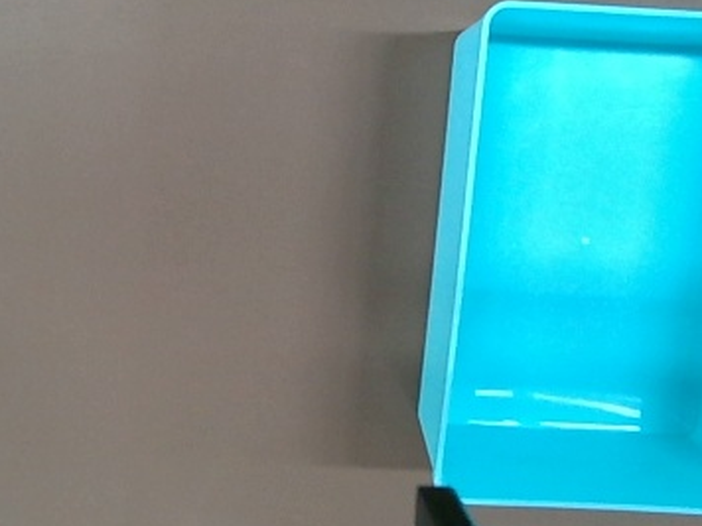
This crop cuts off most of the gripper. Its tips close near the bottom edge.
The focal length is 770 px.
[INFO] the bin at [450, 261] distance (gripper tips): 36.8 cm
